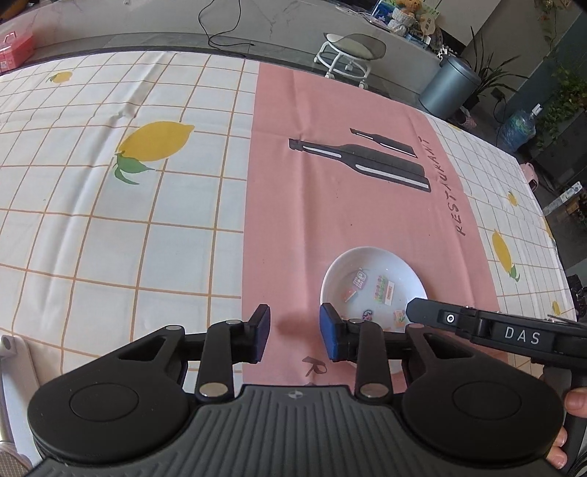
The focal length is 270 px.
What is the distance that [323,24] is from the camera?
108.7cm

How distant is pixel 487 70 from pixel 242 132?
2.104 m

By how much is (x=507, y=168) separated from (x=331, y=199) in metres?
0.529

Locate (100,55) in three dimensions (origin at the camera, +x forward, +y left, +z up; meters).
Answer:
(0.244, 0.277, 0.270)

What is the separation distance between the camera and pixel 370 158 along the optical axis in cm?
28.2

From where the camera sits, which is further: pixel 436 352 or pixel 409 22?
pixel 409 22

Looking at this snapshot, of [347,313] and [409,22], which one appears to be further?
[409,22]

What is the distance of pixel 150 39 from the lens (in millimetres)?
959

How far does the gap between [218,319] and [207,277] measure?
0.029 metres

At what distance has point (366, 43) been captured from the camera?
3.133 feet

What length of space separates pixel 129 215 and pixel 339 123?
243 mm

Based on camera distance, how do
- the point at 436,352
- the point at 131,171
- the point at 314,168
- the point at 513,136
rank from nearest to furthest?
the point at 436,352
the point at 131,171
the point at 314,168
the point at 513,136

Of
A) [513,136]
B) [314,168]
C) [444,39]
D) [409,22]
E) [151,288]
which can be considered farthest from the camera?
[513,136]

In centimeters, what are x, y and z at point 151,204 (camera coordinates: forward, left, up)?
(18.2, 10.6, 3.0)

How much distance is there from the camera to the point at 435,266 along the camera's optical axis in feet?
0.798

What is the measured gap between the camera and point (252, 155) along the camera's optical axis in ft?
0.757

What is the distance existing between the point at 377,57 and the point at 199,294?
1.368 metres

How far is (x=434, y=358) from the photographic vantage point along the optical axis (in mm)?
66

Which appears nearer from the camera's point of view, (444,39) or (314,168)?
(314,168)

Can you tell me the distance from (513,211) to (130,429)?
1.836ft

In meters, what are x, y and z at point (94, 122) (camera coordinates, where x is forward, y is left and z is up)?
(0.195, 0.196, 0.120)

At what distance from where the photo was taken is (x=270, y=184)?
0.223 meters

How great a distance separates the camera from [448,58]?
114.7 centimetres
